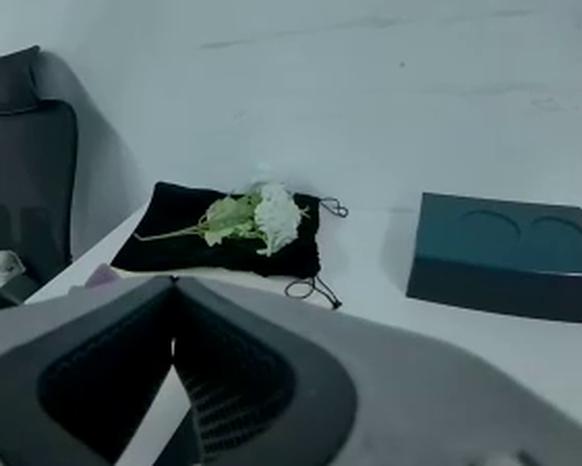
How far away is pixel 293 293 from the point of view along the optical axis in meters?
0.433

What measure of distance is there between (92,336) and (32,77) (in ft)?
2.576

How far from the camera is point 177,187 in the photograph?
604 millimetres

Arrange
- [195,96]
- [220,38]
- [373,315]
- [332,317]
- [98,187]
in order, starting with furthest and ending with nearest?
[98,187] > [195,96] > [220,38] > [373,315] > [332,317]

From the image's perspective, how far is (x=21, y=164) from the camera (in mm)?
585

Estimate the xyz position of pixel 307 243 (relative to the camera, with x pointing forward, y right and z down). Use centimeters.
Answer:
(46.4, 2.3, 1.5)

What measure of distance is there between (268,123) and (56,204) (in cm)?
53.6

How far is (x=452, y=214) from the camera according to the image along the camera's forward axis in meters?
0.440

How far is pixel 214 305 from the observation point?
9.4 centimetres

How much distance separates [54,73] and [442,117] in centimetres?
83.6

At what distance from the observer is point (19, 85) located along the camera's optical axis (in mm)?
485

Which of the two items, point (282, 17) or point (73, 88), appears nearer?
point (282, 17)

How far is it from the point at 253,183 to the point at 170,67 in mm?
271

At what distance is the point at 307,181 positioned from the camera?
57.7 cm

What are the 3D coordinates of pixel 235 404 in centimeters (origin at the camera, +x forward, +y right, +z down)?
(9.3, -1.3, 5.1)

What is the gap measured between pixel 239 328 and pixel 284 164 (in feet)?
1.650

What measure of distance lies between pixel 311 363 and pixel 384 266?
417mm

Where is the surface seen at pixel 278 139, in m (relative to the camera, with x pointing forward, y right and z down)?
(0.541, -0.017, -0.160)

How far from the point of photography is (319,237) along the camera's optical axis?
0.532m

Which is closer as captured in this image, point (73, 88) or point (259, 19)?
point (259, 19)

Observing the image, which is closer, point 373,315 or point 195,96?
point 373,315

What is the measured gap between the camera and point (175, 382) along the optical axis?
31.6 centimetres

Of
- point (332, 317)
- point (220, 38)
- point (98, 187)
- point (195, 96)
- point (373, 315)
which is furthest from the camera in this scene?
point (98, 187)
